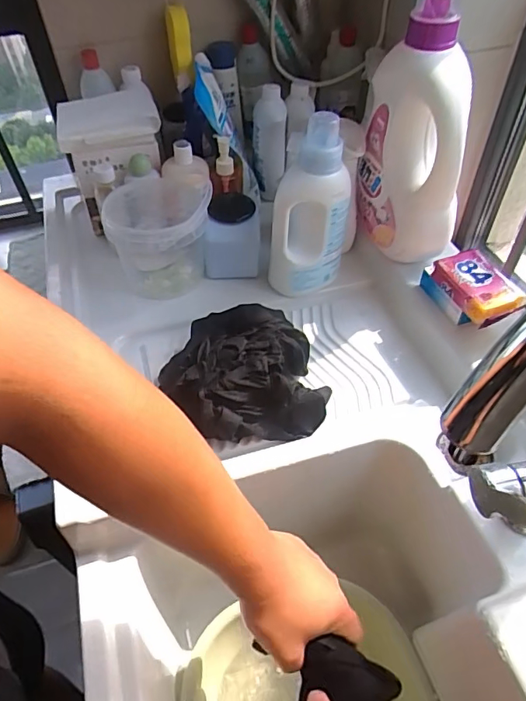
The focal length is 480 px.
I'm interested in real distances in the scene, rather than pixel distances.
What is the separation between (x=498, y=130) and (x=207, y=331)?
2.035 feet

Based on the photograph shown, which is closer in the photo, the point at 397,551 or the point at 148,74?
the point at 397,551

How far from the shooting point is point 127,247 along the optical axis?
653 mm

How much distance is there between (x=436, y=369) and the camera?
632 mm

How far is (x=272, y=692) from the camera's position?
0.589 metres

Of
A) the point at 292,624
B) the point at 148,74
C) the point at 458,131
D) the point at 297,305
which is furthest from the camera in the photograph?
the point at 148,74

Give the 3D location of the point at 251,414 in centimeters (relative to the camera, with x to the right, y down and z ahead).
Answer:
(-1.4, 7.3, 54.5)

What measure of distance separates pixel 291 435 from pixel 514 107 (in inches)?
25.84

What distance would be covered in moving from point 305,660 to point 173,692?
8.57 inches

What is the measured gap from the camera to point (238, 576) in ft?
1.278

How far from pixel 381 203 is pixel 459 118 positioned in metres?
0.149

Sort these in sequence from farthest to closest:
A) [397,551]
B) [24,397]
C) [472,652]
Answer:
[397,551] → [472,652] → [24,397]

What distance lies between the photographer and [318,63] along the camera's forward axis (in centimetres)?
89.4

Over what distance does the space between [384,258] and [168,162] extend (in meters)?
0.371

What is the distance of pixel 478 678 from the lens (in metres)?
0.514

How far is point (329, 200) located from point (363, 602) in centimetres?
50.1

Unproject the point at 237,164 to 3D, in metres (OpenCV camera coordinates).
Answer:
(-0.044, -0.320, 0.814)

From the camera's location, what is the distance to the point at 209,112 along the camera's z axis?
29.29 inches

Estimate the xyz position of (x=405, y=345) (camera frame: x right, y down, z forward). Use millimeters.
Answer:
(201, -8, 673)

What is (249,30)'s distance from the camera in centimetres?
80.3

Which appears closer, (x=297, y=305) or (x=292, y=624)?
(x=292, y=624)

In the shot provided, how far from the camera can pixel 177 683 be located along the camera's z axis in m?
0.554

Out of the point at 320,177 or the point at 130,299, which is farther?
the point at 130,299
